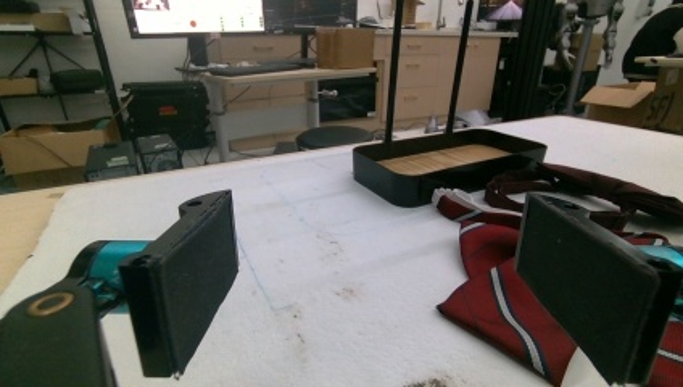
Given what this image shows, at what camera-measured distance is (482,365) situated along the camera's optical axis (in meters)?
0.155

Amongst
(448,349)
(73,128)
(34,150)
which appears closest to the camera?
(448,349)

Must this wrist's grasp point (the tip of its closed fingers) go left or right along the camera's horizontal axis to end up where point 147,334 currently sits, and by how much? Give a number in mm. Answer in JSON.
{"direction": "left", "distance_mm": 46}

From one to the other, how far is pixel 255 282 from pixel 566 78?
4.044 m

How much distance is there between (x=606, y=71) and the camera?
3.424m

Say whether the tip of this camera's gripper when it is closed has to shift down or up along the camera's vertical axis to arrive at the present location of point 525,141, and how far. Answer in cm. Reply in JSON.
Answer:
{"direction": "up", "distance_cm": 6.5}

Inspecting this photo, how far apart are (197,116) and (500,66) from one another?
2.745 metres

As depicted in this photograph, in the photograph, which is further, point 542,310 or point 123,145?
point 123,145

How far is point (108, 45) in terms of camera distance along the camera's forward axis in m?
2.425

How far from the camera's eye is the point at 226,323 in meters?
0.177

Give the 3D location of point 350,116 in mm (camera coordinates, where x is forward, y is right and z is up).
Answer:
(2993, 88, 643)

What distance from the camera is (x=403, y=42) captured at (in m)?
2.770

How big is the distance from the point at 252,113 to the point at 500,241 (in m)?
1.768

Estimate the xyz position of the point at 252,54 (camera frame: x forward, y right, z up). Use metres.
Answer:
(2.315, -0.586, 0.919)

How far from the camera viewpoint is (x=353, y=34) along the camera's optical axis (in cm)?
156.9

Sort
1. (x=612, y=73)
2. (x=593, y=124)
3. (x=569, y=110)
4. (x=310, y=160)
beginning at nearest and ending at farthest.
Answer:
(x=310, y=160) → (x=593, y=124) → (x=569, y=110) → (x=612, y=73)

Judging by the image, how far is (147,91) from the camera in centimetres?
235.8

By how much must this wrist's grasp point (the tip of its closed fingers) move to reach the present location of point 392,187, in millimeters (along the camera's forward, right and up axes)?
(189, 34, 10)

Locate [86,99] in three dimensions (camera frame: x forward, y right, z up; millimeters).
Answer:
(2411, -1771, 647)

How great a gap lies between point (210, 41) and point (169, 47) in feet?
4.177

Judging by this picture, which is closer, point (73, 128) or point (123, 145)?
point (123, 145)

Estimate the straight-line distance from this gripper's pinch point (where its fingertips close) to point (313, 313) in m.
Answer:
0.095

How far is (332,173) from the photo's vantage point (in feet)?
1.247

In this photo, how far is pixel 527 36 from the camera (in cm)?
164.6

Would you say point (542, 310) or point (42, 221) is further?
point (42, 221)

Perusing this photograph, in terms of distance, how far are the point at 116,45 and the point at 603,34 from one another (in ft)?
13.540

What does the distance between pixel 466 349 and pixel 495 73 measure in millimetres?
3652
